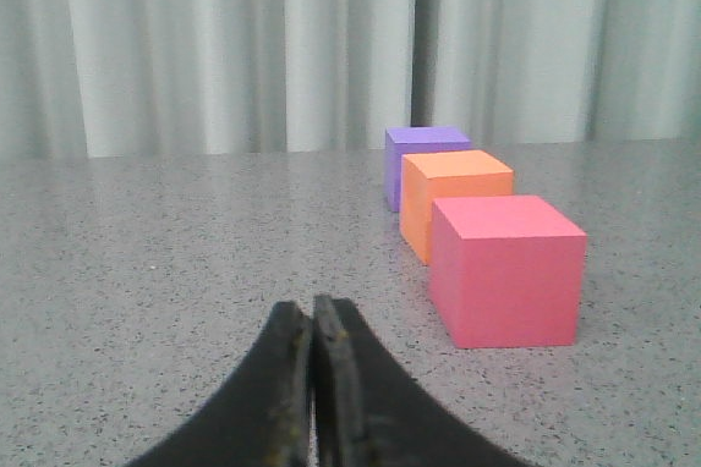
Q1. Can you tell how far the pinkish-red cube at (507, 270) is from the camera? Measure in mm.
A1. 290 millimetres.

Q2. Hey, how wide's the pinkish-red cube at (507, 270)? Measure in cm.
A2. 7.9 centimetres.

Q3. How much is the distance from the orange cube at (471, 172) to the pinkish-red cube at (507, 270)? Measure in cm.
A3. 11.1 centimetres.

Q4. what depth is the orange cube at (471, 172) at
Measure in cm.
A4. 38.7 centimetres.

